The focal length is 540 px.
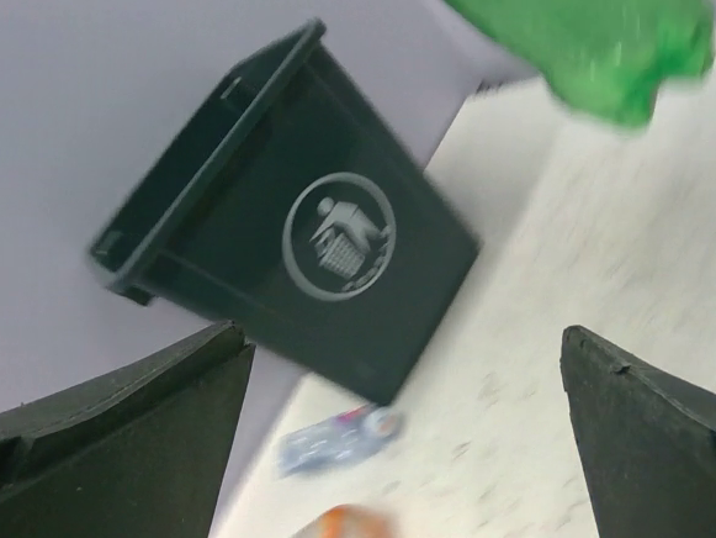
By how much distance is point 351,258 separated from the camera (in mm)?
573

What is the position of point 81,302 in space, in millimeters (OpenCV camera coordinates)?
(-328, 41, 678)

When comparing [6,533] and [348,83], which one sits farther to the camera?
[348,83]

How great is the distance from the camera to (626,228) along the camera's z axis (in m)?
0.539

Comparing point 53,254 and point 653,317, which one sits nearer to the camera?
point 653,317

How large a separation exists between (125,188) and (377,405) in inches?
16.16

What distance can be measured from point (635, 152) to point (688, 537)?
612 millimetres

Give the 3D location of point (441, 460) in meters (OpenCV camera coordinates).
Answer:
(0.088, 0.200, 0.549)

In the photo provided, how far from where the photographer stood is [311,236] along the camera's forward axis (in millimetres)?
541

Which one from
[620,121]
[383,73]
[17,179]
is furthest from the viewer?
[383,73]

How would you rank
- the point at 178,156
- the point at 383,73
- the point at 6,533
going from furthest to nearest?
the point at 383,73
the point at 178,156
the point at 6,533

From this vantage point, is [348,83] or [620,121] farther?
[348,83]

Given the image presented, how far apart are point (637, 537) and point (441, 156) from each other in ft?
2.832

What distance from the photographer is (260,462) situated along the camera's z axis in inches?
30.89

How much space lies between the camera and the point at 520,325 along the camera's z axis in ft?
1.876

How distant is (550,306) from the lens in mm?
557

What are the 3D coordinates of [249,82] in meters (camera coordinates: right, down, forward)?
(-0.137, -0.240, 0.707)

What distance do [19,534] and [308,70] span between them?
0.495 metres

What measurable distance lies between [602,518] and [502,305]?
517 mm

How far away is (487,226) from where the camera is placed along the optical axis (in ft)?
2.339

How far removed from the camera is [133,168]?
0.700 m

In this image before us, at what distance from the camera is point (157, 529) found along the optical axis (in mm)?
104

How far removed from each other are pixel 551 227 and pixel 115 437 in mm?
602
